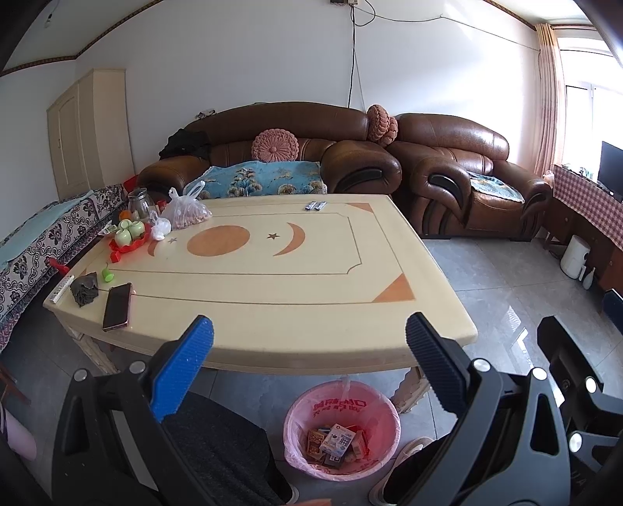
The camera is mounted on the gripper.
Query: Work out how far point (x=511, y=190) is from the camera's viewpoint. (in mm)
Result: Roughly 1358 mm.
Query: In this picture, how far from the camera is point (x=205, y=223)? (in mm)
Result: Roughly 824 mm.
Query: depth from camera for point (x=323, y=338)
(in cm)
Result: Roughly 40.8 cm.
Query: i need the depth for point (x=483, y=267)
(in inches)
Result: Roughly 50.9 in.
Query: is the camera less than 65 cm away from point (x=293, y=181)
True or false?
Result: False.
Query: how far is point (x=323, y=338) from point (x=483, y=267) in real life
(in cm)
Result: Roughly 142.9 cm.
